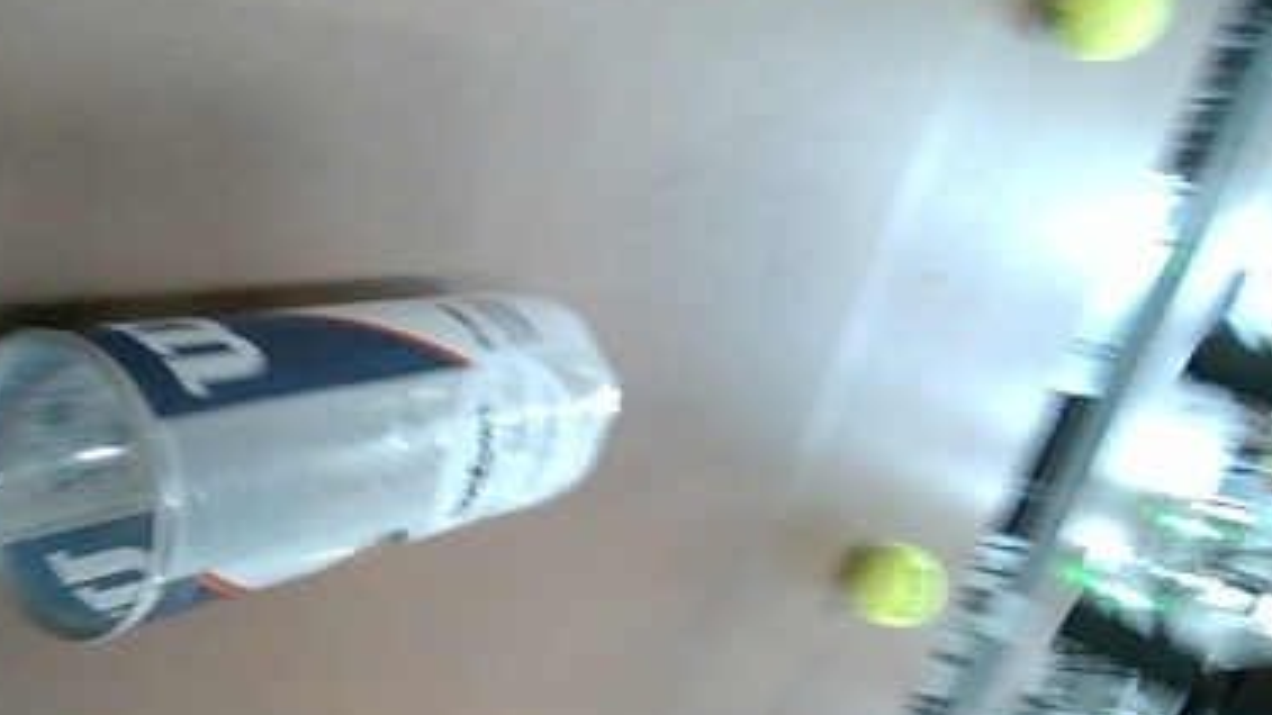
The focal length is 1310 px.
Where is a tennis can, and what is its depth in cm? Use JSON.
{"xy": [153, 467], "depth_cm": 29.2}
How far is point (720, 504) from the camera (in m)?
0.781
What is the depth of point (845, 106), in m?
0.678
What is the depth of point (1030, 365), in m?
1.327
